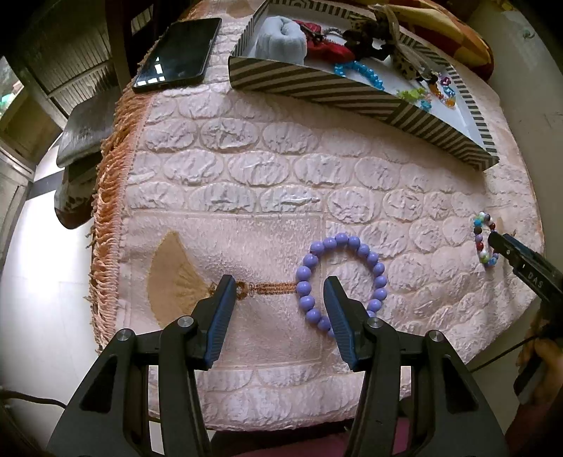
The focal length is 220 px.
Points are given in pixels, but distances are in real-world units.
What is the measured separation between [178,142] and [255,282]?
0.11m

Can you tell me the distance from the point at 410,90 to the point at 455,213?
0.16m

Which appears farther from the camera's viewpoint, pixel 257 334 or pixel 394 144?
pixel 394 144

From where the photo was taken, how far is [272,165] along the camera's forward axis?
0.15 metres

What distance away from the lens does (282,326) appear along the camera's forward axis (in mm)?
124

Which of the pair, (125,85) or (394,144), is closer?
(394,144)

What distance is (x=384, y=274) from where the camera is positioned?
14.0 centimetres

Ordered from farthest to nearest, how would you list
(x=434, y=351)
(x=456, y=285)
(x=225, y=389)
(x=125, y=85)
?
(x=125, y=85)
(x=456, y=285)
(x=225, y=389)
(x=434, y=351)

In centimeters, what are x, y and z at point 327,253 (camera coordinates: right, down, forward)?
(3.2, 1.5, 13.8)

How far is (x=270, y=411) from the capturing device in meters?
0.10

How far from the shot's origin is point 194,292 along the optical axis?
0.12 m

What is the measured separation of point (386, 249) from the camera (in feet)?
0.47

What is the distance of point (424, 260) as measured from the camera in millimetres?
147

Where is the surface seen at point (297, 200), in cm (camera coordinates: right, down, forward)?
(1.3, -2.0, 14.4)

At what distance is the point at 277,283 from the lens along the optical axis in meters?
0.13

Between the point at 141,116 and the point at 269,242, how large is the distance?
15.2 centimetres

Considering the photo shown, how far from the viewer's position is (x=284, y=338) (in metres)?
0.12

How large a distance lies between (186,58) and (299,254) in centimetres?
21.8

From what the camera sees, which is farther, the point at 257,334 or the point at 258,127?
the point at 258,127

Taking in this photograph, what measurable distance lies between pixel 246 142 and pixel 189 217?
6.7cm

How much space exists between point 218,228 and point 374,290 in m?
0.11

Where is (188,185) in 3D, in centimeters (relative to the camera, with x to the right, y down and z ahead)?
(-6.0, -3.0, 13.3)

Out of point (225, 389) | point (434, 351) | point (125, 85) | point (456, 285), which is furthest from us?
point (125, 85)
